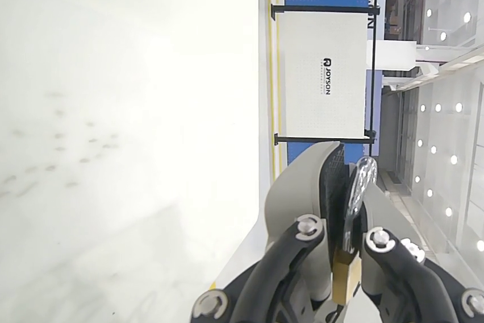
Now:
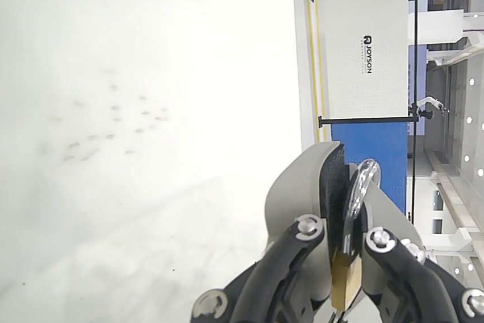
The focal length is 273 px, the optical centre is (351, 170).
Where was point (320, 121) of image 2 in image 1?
[276, 138]
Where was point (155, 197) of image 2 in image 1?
[98, 232]
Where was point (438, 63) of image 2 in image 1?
[393, 88]
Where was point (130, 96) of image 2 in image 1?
[78, 123]
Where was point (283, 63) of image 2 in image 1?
[244, 86]
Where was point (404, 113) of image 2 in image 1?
[360, 134]
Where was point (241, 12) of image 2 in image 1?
[205, 34]
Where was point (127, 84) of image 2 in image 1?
[75, 109]
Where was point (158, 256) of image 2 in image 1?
[97, 298]
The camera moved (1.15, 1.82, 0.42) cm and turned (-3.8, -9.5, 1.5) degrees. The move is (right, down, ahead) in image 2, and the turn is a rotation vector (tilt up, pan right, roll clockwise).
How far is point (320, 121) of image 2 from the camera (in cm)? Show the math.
Same point in image 1: (276, 138)
Lens distortion: small
Corrected for the turn = (276, 138) rotated by (3.8, 9.5, -1.5) degrees = (321, 122)
Disparity in x = 321 - 320 = 1 px, too small to triangulate
Depth ~ 328.5 cm
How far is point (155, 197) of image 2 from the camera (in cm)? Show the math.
Same point in image 1: (98, 232)
Lens distortion: too large to triangulate
Depth ~ 26.8 cm
